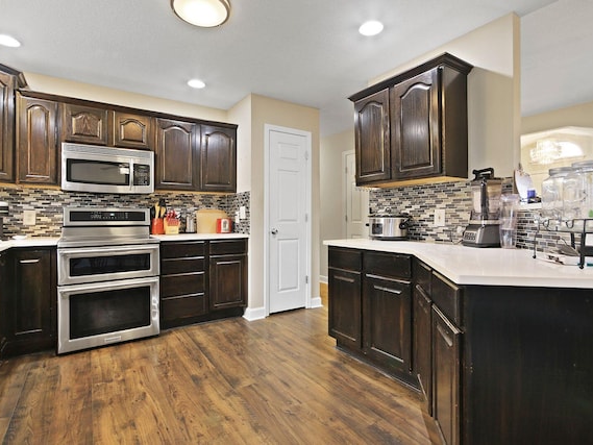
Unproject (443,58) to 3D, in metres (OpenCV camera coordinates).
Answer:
(1.02, -1.13, 2.28)

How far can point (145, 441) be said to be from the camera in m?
1.60

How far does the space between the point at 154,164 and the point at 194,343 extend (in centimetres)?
188

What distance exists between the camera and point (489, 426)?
1222mm

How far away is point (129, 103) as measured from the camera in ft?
11.7

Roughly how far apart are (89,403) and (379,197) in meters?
2.74

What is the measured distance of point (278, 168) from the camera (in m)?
3.81

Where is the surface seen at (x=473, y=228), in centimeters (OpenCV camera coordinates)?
(118, 4, 220)

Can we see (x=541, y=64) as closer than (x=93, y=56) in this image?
Yes

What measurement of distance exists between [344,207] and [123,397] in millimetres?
4090

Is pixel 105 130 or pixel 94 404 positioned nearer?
pixel 94 404

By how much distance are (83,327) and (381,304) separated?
7.98 ft

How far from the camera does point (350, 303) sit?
2548 millimetres

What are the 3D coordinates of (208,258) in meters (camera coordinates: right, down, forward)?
(-0.92, 0.38, 3.40)

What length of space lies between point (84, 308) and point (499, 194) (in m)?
3.30

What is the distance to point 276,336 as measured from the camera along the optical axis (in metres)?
3.06

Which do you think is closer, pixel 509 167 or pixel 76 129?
pixel 509 167

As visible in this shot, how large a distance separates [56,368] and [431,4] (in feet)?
12.0

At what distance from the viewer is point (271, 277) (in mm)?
3752

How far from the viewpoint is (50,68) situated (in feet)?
9.74

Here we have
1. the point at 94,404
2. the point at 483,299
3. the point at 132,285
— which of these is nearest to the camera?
the point at 483,299

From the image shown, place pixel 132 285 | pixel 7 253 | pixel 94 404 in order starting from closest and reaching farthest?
pixel 94 404 < pixel 7 253 < pixel 132 285

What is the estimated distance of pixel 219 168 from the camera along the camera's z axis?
3831mm
